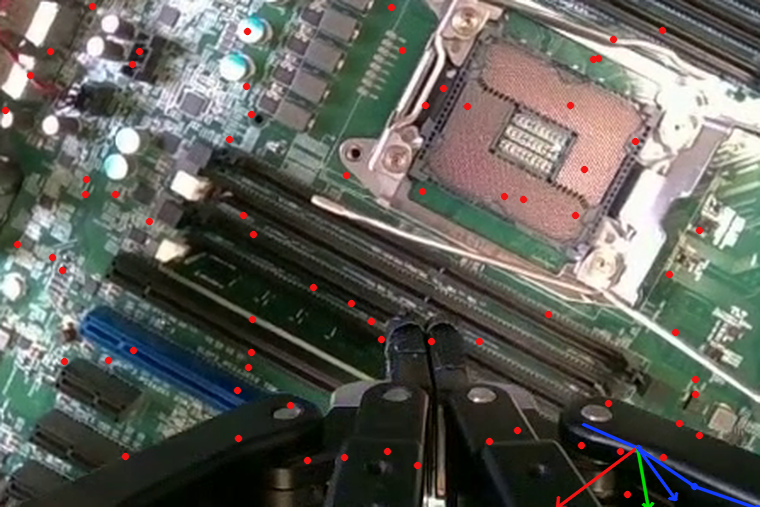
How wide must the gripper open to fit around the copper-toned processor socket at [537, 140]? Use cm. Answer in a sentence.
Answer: In reality, the copper-toned processor socket at [537, 140] is 5.6cm wide.
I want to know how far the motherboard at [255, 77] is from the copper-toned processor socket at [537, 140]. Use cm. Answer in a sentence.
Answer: As the crow flies, the motherboard at [255, 77] to the copper-toned processor socket at [537, 140] is 9.0cm.
